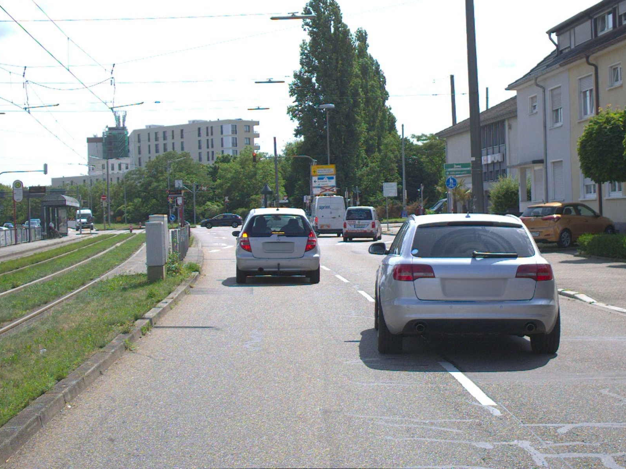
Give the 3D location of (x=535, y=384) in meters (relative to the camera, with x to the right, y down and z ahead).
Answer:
(1.96, 1.32, 11.87)

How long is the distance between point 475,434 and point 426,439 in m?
0.39

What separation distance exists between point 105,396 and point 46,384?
1.74 ft

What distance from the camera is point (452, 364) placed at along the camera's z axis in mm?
13246

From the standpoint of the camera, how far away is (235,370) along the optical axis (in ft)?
41.7

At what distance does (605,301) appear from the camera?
2147 cm

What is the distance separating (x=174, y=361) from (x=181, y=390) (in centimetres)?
210

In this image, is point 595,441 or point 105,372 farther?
point 105,372

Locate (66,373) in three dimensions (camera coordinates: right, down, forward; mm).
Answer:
(-2162, 1212, 11749)

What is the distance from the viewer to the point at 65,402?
9957mm

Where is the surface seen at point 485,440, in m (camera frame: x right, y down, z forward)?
(1.16, 1.38, 9.01)

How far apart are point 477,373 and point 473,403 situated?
175 cm

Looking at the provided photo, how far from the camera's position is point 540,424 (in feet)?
31.7

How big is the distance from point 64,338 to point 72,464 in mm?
7884

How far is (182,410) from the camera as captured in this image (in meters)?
10.2

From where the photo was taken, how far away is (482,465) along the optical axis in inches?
320

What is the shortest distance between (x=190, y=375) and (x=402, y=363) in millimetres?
2208

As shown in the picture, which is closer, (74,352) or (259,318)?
(74,352)

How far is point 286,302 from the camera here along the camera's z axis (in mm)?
21433

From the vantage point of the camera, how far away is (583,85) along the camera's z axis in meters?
50.6

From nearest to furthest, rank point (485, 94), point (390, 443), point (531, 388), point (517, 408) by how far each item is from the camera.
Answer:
point (390, 443), point (517, 408), point (531, 388), point (485, 94)

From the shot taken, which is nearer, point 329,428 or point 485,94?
point 329,428

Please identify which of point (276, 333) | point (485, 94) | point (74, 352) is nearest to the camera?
point (74, 352)
